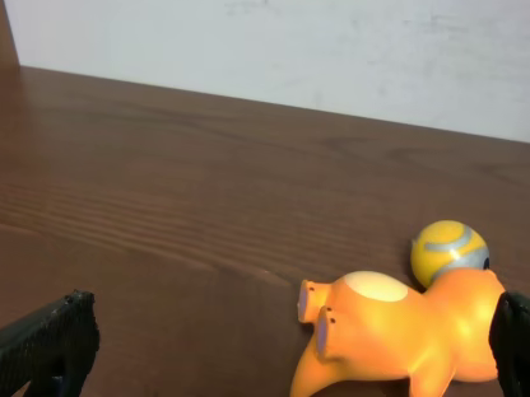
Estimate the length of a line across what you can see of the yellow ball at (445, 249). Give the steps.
Real size ≈ 5.4 cm
Edges: (412, 260), (482, 238)
Size in pixels = √((482 - 412)² + (260 - 238)²) = 73 px
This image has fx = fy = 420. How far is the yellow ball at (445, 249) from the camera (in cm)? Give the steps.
Depth = focal length · real size / size in pixels = 420 · 5.4 / 73 = 31.1 cm
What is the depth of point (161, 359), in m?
0.263
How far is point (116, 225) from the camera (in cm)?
36.5
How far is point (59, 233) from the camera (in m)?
0.349
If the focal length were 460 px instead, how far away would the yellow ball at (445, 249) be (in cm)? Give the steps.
Depth = focal length · real size / size in pixels = 460 · 5.4 / 73 = 34.0 cm
